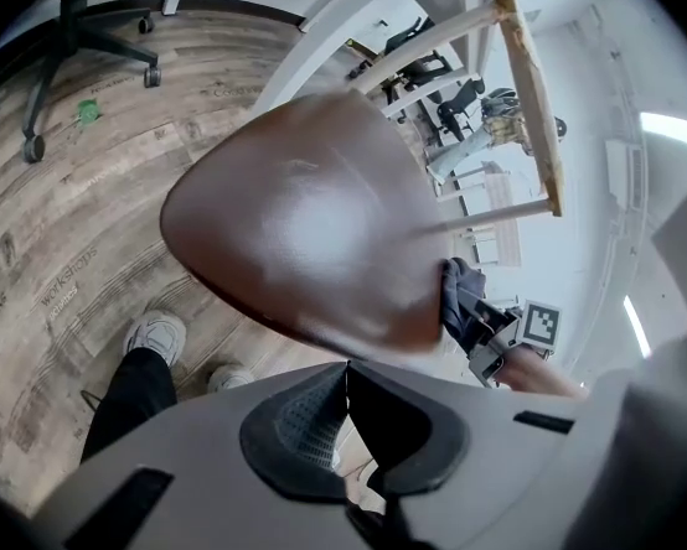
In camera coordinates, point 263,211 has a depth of 10.6 cm.
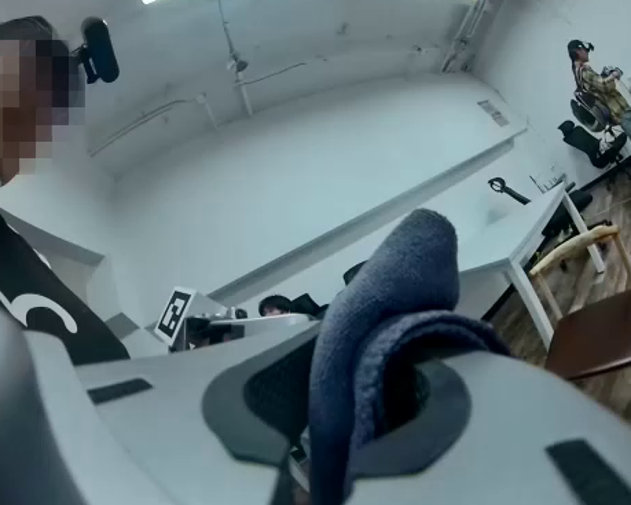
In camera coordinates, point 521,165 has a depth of 194.1 cm.
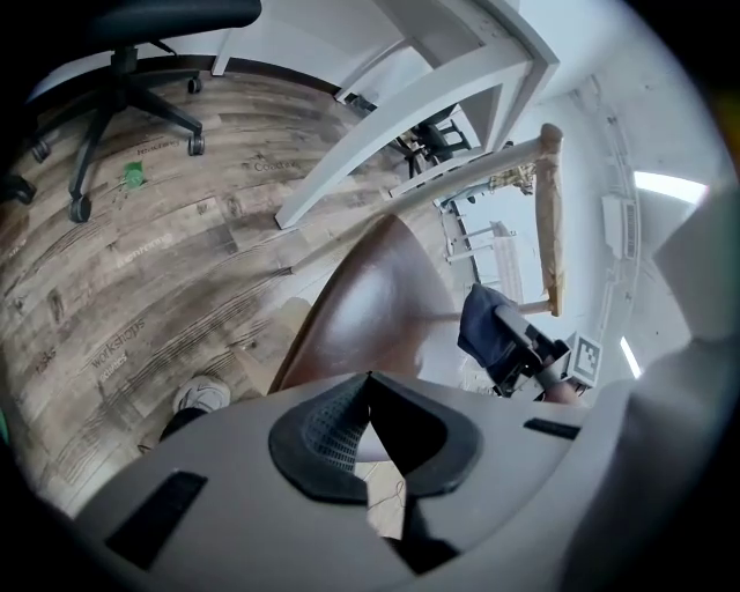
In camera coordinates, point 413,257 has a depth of 28.0 cm.
